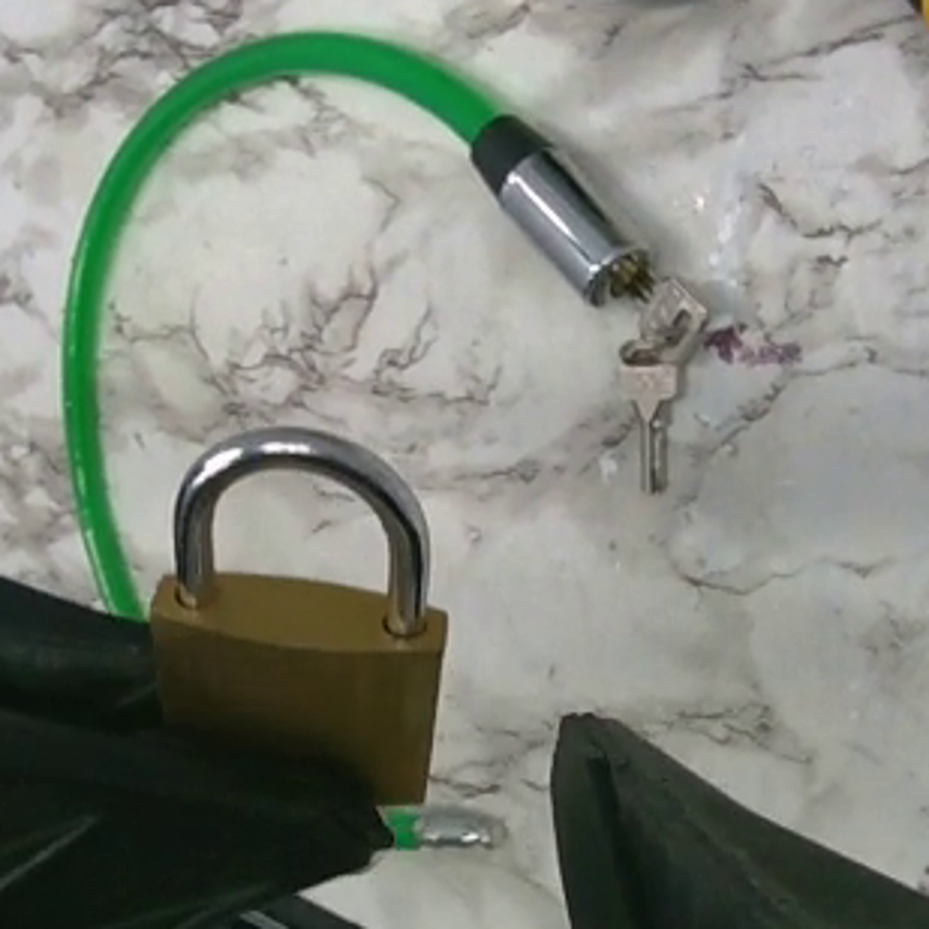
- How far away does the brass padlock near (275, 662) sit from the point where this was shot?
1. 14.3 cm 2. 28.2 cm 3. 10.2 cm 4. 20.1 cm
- 1.
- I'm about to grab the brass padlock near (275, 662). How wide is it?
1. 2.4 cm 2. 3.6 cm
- 2.
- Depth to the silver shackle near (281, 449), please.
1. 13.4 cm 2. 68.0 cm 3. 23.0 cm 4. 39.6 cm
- 1.
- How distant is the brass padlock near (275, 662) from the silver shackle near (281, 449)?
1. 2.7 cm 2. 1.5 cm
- 1.
